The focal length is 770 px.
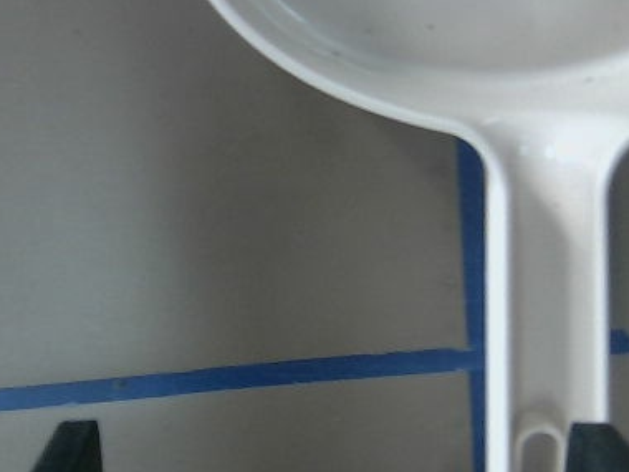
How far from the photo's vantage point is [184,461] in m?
0.29

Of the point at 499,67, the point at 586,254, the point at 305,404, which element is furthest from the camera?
the point at 305,404

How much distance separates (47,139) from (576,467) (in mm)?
207

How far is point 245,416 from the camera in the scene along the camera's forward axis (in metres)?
0.29

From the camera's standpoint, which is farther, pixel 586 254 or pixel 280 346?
pixel 280 346

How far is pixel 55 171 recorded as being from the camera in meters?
0.27

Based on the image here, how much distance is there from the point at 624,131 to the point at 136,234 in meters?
0.17

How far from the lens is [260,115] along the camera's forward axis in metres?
0.27

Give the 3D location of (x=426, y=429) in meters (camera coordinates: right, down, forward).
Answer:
(0.043, 0.074, 0.293)

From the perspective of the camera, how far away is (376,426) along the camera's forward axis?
0.959ft

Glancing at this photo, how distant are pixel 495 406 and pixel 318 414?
8.3 cm

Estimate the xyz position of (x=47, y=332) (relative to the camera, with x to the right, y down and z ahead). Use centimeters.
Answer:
(-10.1, 3.6, 28.3)

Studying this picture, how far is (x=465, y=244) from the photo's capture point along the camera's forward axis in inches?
11.06

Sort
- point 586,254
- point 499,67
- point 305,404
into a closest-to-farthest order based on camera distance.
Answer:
1. point 586,254
2. point 499,67
3. point 305,404

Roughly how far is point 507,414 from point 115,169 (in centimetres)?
15.6

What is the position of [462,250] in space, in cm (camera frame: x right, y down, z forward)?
(5.4, 0.6, 28.1)

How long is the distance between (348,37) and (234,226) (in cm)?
7.7

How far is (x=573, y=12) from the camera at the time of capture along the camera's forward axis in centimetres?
26.7

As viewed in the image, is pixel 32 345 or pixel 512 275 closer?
pixel 512 275

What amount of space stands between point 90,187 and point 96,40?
0.05 m

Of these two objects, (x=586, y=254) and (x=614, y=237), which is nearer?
(x=586, y=254)

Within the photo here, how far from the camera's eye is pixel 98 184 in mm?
273

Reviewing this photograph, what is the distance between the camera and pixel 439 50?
0.27m
